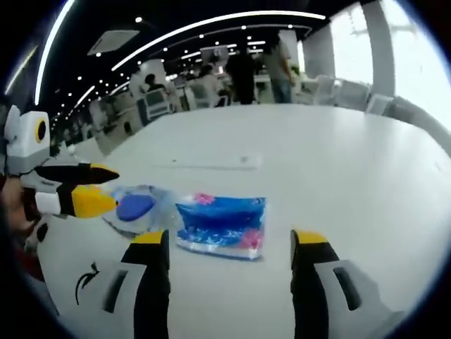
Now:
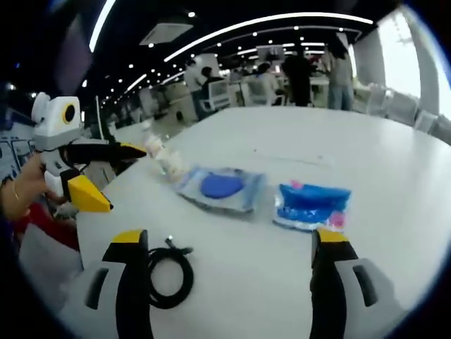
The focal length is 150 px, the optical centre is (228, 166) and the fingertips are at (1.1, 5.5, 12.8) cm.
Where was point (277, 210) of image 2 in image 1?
[178, 232]
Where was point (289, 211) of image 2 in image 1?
[193, 232]
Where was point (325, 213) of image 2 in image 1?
[236, 231]
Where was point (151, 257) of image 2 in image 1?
[82, 282]
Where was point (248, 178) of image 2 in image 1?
[157, 196]
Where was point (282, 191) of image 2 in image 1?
[179, 210]
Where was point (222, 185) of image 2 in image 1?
[133, 206]
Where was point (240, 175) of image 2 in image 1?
[151, 193]
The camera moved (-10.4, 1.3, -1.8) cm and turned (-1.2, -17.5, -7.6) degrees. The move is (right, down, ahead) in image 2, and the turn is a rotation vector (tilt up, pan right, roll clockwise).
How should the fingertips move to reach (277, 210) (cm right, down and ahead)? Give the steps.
In image 1: (178, 232)
Lens distortion: too large to triangulate
Depth by eye: about 23.2 cm
Right of the camera: about 8.2 cm
Down from the camera: about 7.2 cm
From the fingertips = (right, down, depth) - fingertips = (8.2, 7.2, 23.2) - (1.1, 5.5, 12.8) = (7.1, 1.7, 10.4) cm
Between the fingers? no
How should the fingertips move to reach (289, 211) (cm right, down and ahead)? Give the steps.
In image 1: (193, 232)
Lens distortion: too large to triangulate
Depth by eye: about 23.0 cm
Right of the camera: about 10.2 cm
Down from the camera: about 7.6 cm
From the fingertips = (right, down, depth) - fingertips = (10.2, 7.6, 23.0) - (1.1, 5.5, 12.8) = (9.1, 2.1, 10.2) cm
Between the fingers? no
